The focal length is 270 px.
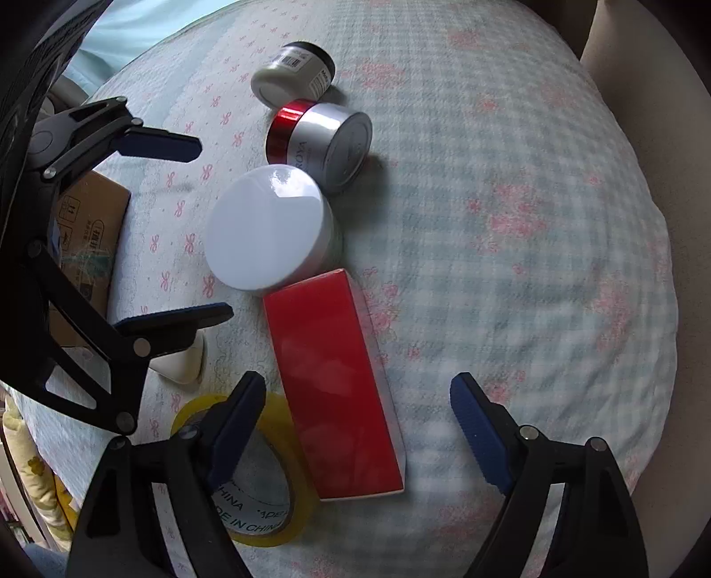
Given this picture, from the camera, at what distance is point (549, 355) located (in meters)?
0.126

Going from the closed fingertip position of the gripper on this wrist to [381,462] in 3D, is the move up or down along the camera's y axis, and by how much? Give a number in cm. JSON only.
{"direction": "down", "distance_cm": 3.1}

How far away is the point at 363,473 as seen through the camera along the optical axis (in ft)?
0.337

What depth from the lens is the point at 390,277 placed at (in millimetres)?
148

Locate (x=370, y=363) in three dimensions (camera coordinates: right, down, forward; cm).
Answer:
(0.6, 2.4, 11.0)

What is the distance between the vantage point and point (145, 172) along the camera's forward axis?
0.195 meters

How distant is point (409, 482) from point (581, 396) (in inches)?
4.62

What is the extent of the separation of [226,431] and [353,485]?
0.064 meters

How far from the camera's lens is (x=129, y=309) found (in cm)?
18.2

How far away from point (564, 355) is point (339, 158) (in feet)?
0.556

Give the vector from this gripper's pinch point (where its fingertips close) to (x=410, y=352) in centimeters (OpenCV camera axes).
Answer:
(2.8, -1.1, 1.2)

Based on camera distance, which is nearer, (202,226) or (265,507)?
(265,507)

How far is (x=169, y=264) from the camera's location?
0.177 metres

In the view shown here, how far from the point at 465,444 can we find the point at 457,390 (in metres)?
0.048

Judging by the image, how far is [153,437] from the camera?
161mm

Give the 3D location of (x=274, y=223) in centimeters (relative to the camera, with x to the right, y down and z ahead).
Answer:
(-3.8, -3.8, 12.1)

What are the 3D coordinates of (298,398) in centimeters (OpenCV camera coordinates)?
(-2.5, 4.1, 11.2)

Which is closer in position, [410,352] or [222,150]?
[410,352]

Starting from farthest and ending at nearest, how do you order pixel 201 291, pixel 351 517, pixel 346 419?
pixel 201 291 > pixel 351 517 > pixel 346 419

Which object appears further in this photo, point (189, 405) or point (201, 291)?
point (201, 291)

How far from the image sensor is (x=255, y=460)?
5.79 inches

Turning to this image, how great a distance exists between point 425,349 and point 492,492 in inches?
3.99

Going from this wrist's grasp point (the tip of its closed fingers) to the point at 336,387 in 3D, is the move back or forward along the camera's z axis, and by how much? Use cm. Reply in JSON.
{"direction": "back", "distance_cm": 1.9}

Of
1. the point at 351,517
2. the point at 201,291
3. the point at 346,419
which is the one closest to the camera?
the point at 346,419

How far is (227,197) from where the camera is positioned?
0.128 meters

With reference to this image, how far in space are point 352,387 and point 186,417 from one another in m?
0.099

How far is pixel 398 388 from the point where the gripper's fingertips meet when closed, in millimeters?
26
